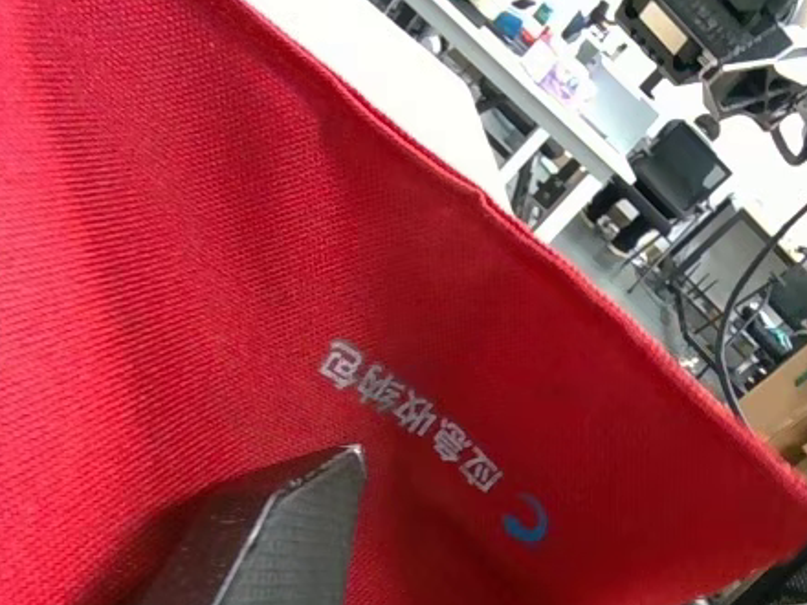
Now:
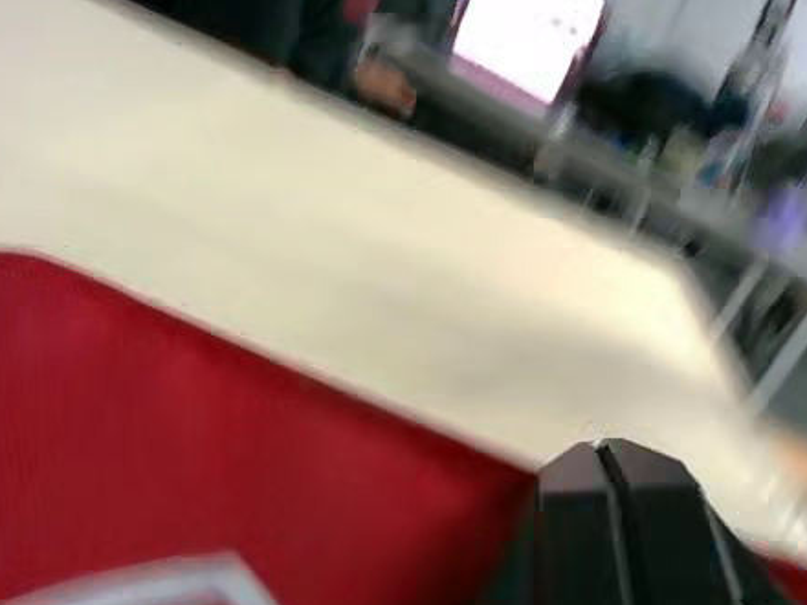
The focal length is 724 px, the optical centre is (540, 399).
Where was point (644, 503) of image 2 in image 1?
on the gripper
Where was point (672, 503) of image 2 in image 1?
on the gripper
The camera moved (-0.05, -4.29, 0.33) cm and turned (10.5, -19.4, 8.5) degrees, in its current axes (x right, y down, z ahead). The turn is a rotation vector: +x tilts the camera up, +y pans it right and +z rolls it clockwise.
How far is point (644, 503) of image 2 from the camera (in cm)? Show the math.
Match in image 1: it moves with the camera, so can't triangulate
Depth ≈ 7.1 cm
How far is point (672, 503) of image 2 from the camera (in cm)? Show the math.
Match in image 1: it moves with the camera, so can't triangulate
Depth ≈ 7.2 cm
